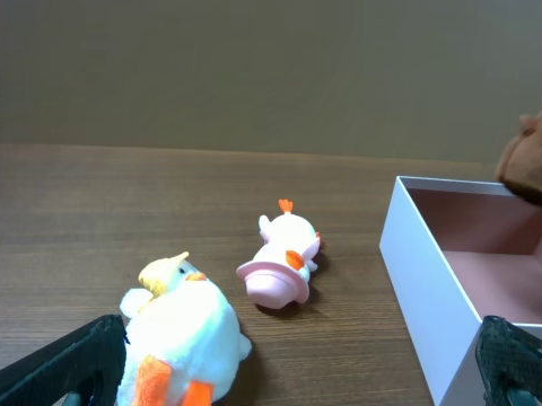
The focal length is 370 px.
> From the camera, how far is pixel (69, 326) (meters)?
Maybe 0.303 m.
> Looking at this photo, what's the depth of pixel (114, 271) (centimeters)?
Somewhere near 36.1 cm.
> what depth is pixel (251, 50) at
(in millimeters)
Estimated at 545 mm.
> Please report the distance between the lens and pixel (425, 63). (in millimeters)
I'd say 558 mm.
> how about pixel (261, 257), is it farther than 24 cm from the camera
Yep
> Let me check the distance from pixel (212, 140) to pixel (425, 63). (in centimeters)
approx 36.3 cm
